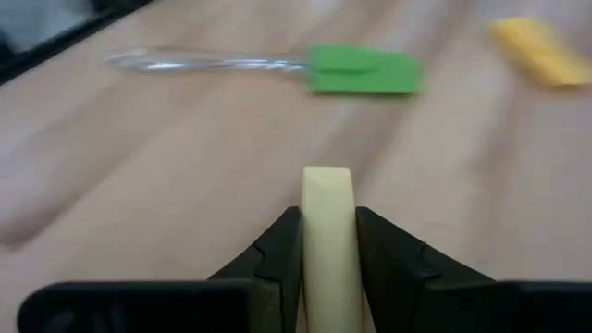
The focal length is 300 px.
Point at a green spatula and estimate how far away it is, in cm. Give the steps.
Pixel: (348, 69)
Endpoints: (128, 69), (420, 69)
Span in the image = 420 − 128 = 292 px
Actual span ≈ 16.1 cm
Depth = focal length × actual span / span in the image = 300 × 16.1 / 292 = 16.5 cm
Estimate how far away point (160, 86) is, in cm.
15.6
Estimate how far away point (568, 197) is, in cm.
12.5
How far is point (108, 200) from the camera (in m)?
0.119
